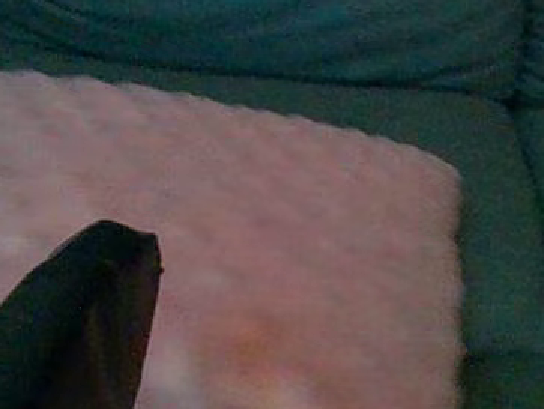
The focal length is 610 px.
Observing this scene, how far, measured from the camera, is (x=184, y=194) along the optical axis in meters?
0.21

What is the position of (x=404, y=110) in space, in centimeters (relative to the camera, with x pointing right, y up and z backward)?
(9.8, 6.9, -44.0)

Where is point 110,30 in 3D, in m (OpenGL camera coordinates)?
(-0.132, 0.143, -0.508)

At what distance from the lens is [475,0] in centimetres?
44.9

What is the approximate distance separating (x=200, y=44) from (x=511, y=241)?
298 millimetres

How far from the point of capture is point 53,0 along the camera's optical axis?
0.51 metres

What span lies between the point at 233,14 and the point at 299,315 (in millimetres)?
356

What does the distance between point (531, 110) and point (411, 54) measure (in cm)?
10.6

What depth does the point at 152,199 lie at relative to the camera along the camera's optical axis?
0.20 m

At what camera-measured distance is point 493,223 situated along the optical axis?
1.054ft

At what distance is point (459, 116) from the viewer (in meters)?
0.43

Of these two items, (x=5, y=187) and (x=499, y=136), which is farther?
(x=499, y=136)

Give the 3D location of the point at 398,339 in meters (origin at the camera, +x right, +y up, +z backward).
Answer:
(0.039, -0.041, -0.184)

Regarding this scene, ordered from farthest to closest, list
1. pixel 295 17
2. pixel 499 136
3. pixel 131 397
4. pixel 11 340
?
pixel 295 17 > pixel 499 136 > pixel 131 397 > pixel 11 340

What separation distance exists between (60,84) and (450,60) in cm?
31.4

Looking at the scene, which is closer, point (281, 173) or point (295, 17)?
point (281, 173)

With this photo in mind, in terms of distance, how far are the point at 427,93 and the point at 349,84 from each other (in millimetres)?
63

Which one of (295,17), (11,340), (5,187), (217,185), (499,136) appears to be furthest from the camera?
(295,17)

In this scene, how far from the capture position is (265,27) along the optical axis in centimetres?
47.6

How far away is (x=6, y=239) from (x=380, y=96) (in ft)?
1.12

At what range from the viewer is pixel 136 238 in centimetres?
9.4

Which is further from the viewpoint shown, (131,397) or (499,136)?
(499,136)

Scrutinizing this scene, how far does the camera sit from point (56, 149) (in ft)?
0.70
